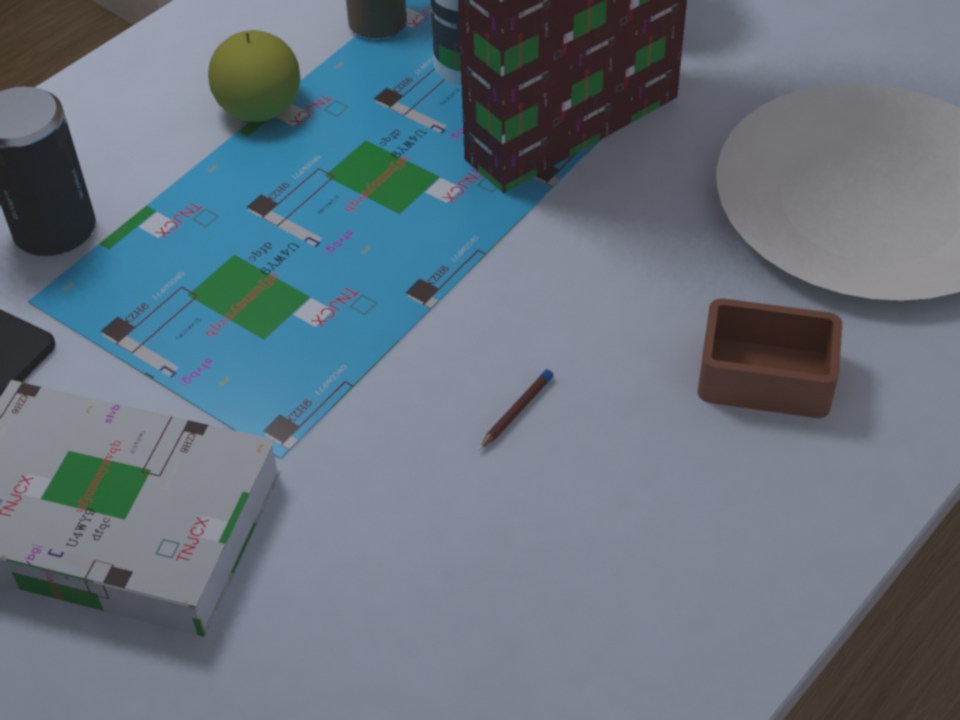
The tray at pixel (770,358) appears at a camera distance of 1.100 meters.
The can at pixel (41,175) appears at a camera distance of 1.121 meters.
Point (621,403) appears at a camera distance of 1.080 meters.
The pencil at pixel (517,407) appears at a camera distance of 1.069 meters.
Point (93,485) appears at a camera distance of 0.999 meters.
